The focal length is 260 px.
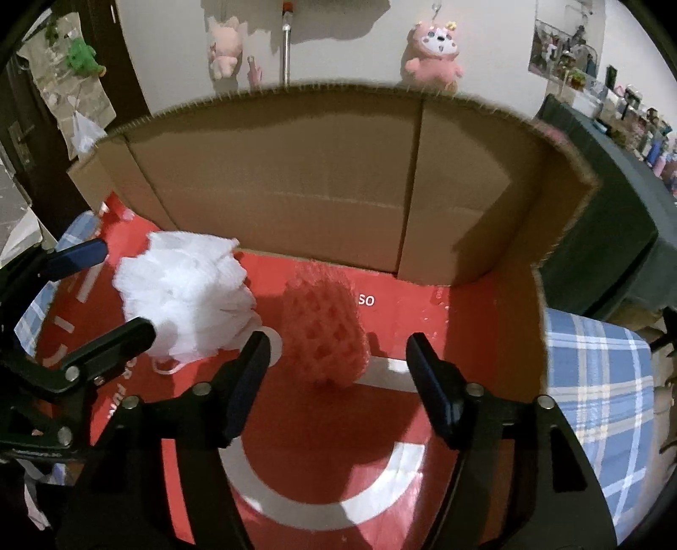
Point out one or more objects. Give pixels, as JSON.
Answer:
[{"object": "red foam net sleeve", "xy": [326, 334]}, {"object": "blue plaid cloth", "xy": [601, 402]}]

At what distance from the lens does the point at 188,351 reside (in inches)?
5.84

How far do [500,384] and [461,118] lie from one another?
5.22 inches

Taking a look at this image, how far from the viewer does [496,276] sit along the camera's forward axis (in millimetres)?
151

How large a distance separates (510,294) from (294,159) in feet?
0.474

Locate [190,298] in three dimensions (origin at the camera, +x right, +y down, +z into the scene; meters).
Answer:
(-0.088, 0.017, 0.139)

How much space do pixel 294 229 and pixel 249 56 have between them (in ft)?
3.282

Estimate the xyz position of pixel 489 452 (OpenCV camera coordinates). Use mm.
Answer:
(38, 46, 45)

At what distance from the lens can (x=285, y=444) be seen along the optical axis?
136 mm

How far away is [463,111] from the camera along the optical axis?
0.086 metres

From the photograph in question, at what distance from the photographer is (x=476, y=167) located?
0.345ft

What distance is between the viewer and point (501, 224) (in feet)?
0.413

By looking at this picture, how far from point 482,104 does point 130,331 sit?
179 millimetres

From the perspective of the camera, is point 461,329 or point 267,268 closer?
point 461,329

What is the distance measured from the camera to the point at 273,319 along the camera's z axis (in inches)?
7.31

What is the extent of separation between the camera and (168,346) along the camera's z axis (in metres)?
0.138

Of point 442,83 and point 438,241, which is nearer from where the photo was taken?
point 438,241

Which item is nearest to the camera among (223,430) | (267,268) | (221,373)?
(223,430)
